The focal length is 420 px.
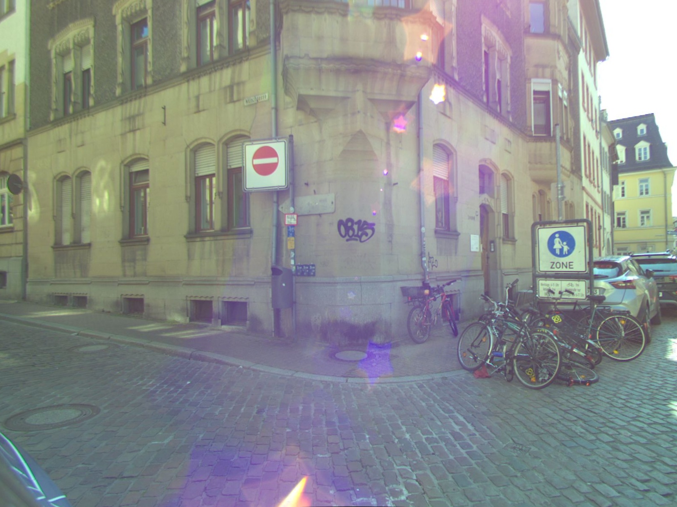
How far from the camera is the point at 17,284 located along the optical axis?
13.3 m

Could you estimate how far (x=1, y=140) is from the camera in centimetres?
1416

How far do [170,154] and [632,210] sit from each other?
4287 cm

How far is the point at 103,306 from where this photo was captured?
10799mm

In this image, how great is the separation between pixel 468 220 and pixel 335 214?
4257 mm

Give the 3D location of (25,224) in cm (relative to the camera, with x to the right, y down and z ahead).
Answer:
(-950, -85, 1329)

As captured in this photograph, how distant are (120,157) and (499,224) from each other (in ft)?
32.8

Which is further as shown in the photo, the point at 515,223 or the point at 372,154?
the point at 515,223

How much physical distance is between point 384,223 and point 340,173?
1.12m

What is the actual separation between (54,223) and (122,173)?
3364mm

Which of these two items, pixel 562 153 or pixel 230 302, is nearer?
pixel 230 302

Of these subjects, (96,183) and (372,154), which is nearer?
(372,154)

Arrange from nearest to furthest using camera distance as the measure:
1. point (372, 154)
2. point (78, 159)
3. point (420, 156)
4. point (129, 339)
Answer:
point (372, 154)
point (420, 156)
point (129, 339)
point (78, 159)

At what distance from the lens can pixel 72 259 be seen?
11.6 m

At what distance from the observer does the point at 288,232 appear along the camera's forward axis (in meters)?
7.42

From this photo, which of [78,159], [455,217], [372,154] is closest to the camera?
[372,154]

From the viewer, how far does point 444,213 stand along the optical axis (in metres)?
9.70

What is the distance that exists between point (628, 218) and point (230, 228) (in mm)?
42358

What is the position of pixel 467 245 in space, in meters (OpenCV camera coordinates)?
(3.09, -0.18, 9.91)

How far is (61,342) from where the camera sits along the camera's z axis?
755 centimetres

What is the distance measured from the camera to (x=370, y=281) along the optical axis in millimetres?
7149

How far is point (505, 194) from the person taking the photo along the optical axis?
12.6 m

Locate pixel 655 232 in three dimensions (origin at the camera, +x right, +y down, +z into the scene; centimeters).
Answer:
(2913, -190, 3744)
